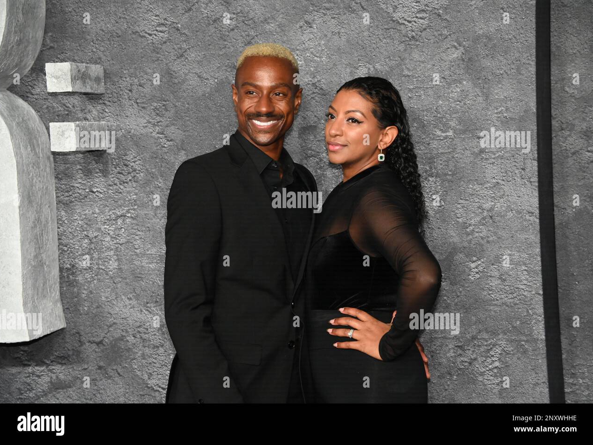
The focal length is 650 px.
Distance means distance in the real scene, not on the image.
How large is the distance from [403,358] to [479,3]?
168 centimetres

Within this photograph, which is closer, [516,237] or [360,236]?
[360,236]

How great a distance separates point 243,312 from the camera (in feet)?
8.45

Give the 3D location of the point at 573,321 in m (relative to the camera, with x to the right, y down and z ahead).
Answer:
(1.34, 0.48, 3.16)

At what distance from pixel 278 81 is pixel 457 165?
3.33ft

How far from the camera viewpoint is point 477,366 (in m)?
3.14

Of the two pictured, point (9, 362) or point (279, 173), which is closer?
point (279, 173)

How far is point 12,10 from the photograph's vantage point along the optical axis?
2776 millimetres

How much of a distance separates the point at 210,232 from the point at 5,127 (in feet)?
3.38

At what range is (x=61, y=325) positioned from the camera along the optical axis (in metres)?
3.14

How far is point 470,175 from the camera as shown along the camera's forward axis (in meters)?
3.09

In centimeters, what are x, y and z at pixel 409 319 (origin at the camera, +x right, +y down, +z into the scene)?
(42, 36, 242)

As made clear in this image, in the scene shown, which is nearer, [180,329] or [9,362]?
[180,329]

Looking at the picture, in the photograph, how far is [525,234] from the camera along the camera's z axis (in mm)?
3099

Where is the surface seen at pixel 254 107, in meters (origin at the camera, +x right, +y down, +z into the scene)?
(-0.16, -0.45, 2.57)

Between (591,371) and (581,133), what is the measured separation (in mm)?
1144

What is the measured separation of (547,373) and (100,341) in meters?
2.16

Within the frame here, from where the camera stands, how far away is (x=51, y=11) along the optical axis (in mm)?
3126

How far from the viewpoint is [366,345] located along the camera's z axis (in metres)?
2.53

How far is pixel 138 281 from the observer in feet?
10.4

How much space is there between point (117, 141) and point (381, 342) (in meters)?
1.59
